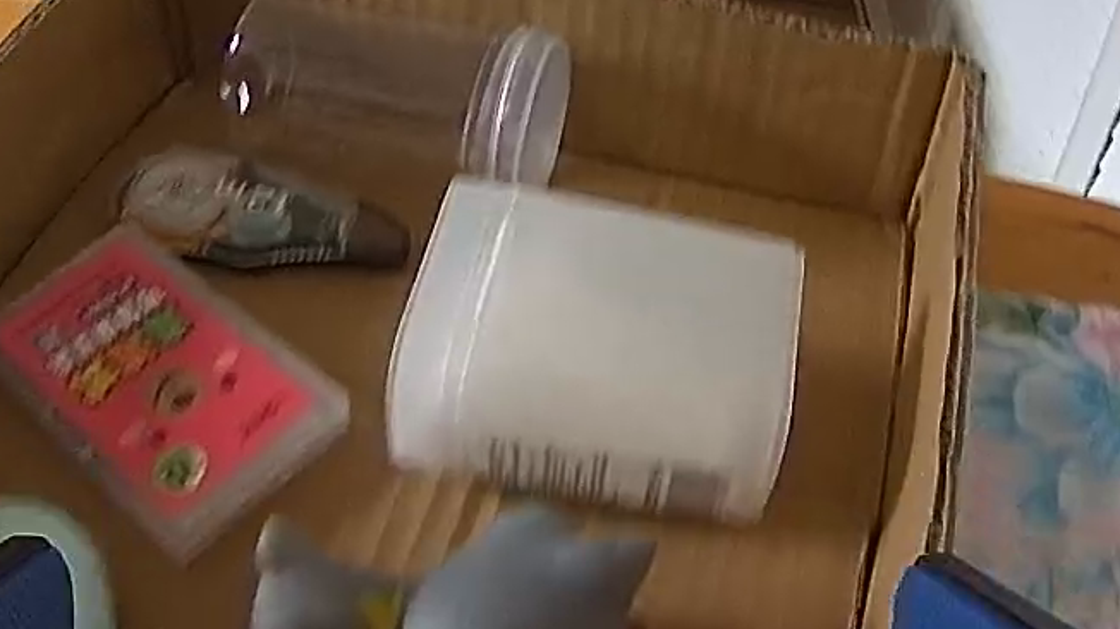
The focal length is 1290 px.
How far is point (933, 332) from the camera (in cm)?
27.4
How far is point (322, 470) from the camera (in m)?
0.293
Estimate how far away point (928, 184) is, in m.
0.343
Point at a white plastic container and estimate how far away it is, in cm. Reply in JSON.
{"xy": [593, 351], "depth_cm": 25.9}
